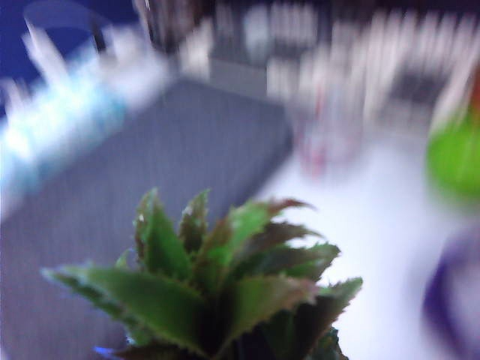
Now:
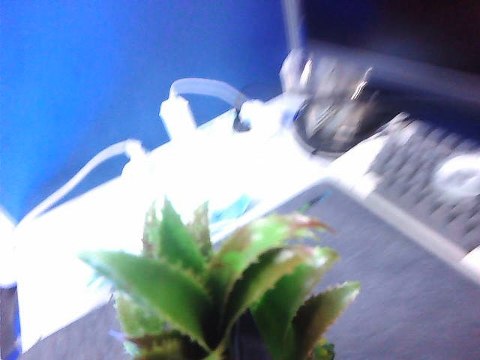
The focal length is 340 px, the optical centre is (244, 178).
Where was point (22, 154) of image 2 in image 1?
out of view
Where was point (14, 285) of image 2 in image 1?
out of view
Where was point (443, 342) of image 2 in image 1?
[252, 140]
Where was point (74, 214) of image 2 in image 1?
out of view
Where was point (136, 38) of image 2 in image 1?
out of view
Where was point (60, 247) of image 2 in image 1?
out of view
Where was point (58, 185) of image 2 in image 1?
out of view
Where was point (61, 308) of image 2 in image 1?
out of view
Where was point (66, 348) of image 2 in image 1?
out of view
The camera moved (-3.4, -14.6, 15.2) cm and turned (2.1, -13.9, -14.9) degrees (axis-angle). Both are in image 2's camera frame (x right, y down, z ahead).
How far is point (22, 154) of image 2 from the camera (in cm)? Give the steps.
Match in image 1: out of view, so can't triangulate
Estimated depth: about 50.3 cm
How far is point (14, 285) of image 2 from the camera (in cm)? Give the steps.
Match in image 1: out of view, so can't triangulate
Estimated depth: about 46.2 cm
